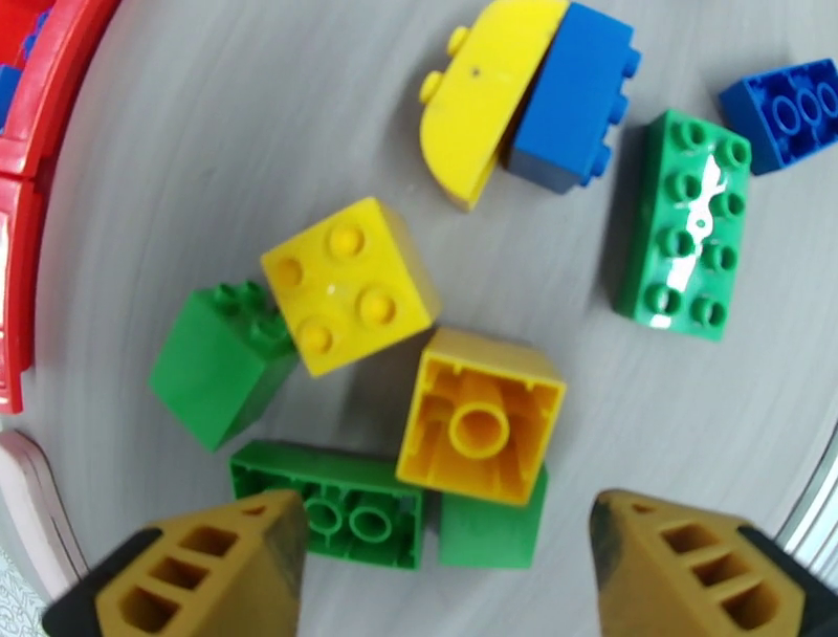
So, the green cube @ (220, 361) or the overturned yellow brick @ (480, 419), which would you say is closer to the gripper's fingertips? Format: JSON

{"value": "overturned yellow brick"}

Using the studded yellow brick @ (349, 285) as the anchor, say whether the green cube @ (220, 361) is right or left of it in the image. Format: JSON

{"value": "left"}

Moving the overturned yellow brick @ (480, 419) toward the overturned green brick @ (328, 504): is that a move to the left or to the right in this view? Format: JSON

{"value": "left"}

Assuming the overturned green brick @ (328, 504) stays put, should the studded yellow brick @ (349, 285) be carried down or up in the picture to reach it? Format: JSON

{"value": "down"}

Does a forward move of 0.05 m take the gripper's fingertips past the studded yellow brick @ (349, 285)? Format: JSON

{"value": true}

